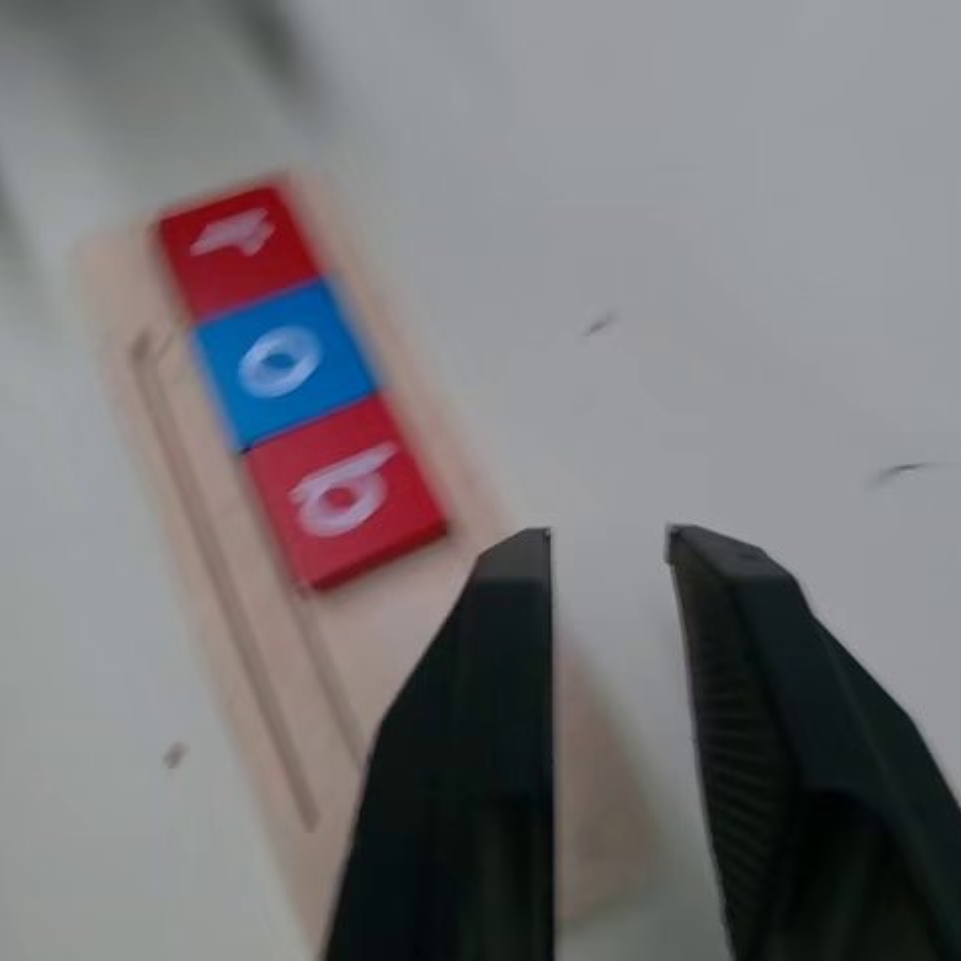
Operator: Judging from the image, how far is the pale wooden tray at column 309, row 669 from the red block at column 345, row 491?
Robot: About 3.4 cm
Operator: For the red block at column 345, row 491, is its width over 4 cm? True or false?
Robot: False
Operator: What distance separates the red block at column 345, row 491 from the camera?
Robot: About 15.2 cm
